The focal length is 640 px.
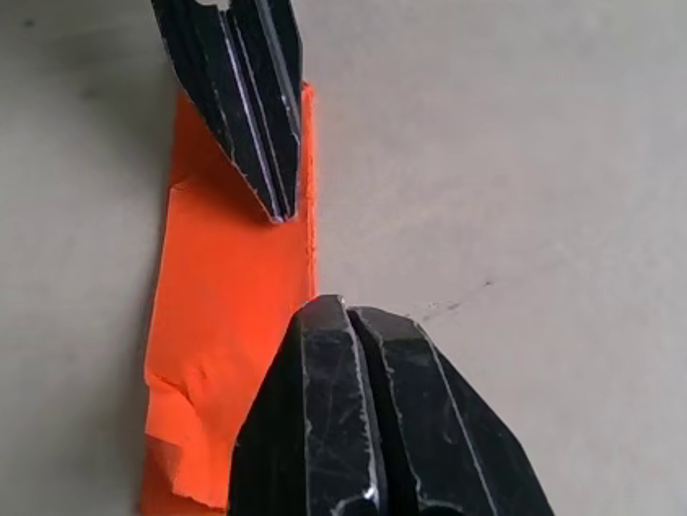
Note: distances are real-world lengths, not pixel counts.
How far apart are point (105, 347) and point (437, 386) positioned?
98mm

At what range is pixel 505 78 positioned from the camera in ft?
0.623

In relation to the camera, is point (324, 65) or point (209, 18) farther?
point (324, 65)

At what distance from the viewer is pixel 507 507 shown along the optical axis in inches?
2.46

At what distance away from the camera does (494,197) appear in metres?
0.171

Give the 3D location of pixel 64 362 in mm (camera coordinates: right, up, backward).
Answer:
(-65, -24, -144)

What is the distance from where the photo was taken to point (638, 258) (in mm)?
165

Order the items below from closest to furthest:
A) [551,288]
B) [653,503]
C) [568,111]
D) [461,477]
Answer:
[461,477] → [653,503] → [551,288] → [568,111]

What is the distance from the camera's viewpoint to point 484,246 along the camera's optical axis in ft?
0.540

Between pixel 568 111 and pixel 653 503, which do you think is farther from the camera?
pixel 568 111

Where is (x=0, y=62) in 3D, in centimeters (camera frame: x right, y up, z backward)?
(-10.1, 5.8, -18.0)

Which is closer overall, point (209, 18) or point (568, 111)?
point (209, 18)

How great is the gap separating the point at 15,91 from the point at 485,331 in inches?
5.71

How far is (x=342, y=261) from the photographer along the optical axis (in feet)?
0.527

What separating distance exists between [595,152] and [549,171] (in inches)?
0.60

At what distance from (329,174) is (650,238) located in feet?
0.278

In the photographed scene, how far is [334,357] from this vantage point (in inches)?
2.97

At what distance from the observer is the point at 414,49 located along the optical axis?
193mm

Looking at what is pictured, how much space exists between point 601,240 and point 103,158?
13.3 centimetres

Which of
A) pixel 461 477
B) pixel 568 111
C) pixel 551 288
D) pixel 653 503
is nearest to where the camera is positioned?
pixel 461 477

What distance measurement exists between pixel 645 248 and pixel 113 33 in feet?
0.533

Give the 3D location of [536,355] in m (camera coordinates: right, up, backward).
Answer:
(0.045, -0.023, -0.152)

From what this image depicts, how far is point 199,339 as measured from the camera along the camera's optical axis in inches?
5.75
